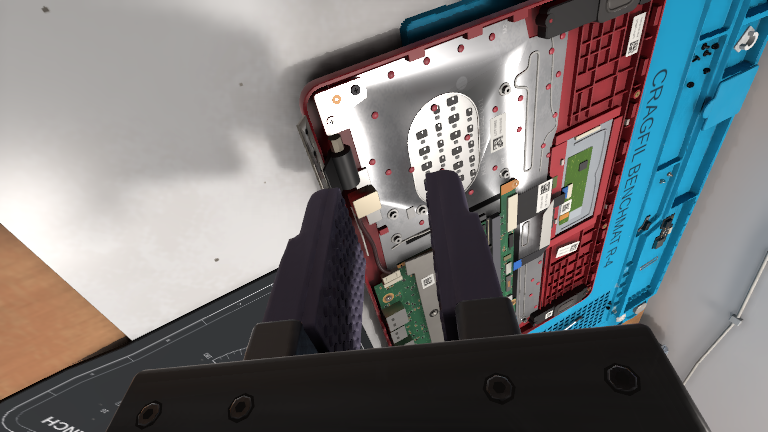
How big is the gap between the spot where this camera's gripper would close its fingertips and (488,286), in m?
0.057

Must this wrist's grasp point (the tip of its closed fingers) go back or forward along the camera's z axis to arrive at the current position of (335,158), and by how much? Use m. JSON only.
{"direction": "forward", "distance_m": 0.033}

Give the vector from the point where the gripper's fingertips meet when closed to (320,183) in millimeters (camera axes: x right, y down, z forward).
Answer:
(-30, -16, 24)

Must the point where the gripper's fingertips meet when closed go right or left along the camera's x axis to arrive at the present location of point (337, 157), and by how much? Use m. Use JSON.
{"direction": "left", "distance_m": 0.023}

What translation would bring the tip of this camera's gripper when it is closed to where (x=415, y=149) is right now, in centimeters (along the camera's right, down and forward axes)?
(1.4, -3.7, 6.3)

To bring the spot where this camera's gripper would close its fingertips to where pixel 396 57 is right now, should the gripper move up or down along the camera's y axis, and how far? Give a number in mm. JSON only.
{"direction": "up", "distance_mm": 69}

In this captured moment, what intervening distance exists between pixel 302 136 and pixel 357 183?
0.137ft

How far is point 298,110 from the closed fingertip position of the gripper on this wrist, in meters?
0.072

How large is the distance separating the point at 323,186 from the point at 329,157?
1.5 centimetres

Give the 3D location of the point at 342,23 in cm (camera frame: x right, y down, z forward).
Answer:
(-1.7, -7.9, 15.3)

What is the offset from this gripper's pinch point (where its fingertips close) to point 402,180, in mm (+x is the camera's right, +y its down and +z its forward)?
(7, -21, 69)

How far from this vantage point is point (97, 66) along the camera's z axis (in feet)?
0.418

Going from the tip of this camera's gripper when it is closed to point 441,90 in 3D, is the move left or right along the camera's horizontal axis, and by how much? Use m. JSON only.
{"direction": "right", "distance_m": 0.025}

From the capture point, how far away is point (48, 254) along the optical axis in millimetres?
153

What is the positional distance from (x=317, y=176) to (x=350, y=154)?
2.2 centimetres

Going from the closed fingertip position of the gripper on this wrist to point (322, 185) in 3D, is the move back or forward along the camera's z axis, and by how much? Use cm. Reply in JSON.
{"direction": "forward", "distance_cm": 2.5}

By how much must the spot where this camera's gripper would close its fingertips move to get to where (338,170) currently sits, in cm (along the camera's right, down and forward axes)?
(-2.4, -2.3, 3.7)

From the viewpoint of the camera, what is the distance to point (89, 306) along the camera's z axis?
176 millimetres

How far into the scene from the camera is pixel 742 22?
0.250 m

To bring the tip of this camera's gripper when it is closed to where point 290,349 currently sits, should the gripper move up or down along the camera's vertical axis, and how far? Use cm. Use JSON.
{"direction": "down", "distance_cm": 2.5}
